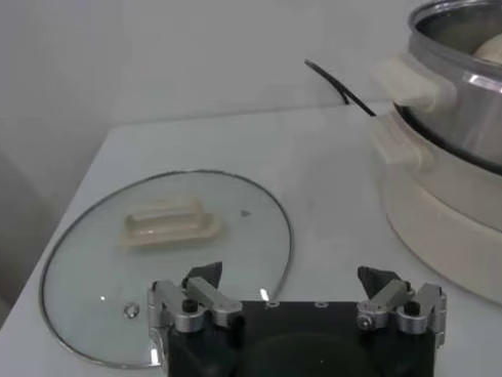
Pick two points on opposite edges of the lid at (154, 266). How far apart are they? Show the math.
True span ~ 28.6 cm
Endpoints: (49, 326), (275, 199)
Span in pixels = sqrt((275 - 49)**2 + (326 - 199)**2) = 259 px
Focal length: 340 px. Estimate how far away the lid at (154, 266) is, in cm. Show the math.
Depth = focal length * true span / span in pixels = 340 * 28.6 / 259 = 37.5 cm
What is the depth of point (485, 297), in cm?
33.5
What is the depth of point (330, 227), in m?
0.428
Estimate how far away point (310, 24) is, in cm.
57.4
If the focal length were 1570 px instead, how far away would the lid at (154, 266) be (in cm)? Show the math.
Depth = focal length * true span / span in pixels = 1570 * 28.6 / 259 = 173.4 cm
